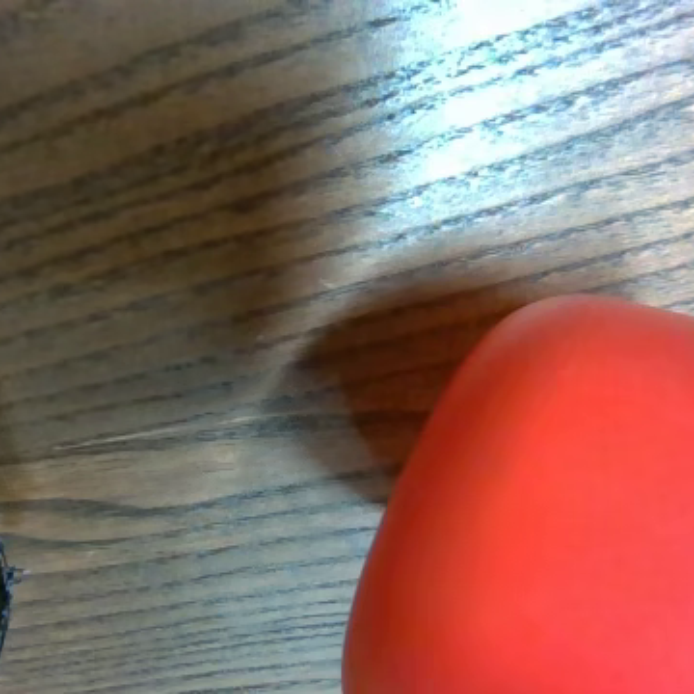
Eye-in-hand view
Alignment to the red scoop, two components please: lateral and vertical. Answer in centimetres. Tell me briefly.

2.7 cm right and 2.6 cm up.

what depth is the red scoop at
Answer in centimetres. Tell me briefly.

Around 6.2 cm.

